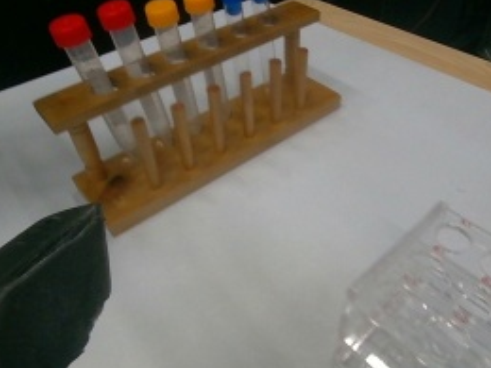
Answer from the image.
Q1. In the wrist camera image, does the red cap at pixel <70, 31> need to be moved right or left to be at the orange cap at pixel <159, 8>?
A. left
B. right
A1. B

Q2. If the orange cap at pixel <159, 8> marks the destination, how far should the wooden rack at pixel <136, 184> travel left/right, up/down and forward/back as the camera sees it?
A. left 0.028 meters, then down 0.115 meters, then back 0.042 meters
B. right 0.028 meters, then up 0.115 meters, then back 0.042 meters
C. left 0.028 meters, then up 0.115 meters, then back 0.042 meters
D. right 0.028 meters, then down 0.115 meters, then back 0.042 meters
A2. B

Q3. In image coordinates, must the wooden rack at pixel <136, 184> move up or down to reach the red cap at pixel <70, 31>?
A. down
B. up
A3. B

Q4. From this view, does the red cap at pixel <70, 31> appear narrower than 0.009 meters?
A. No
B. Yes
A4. A

